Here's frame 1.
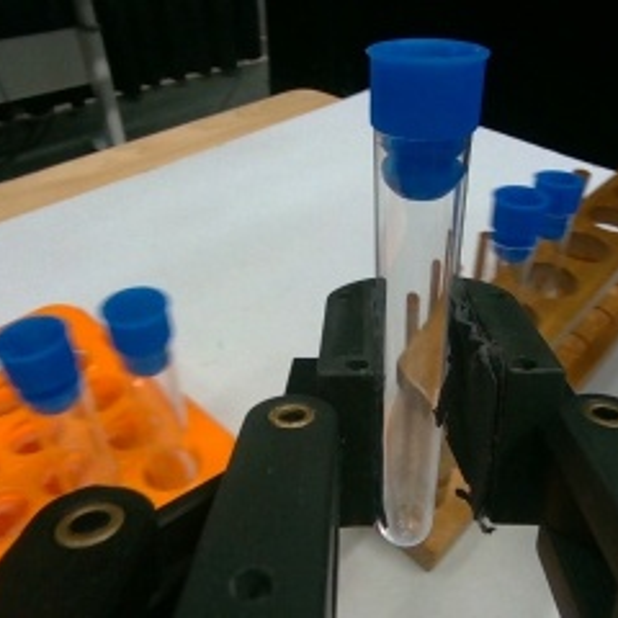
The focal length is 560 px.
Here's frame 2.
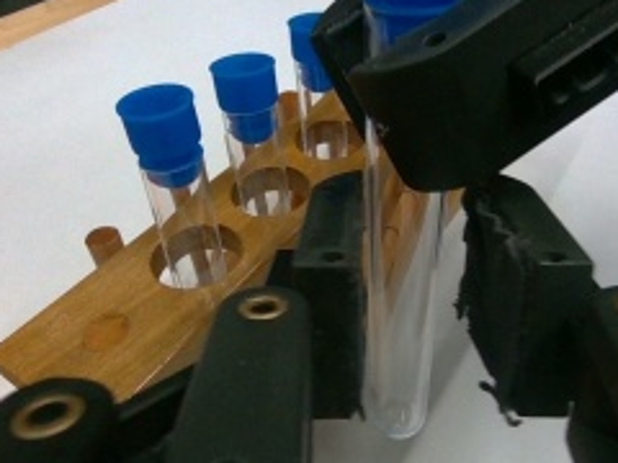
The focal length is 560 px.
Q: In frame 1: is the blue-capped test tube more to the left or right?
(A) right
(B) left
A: A
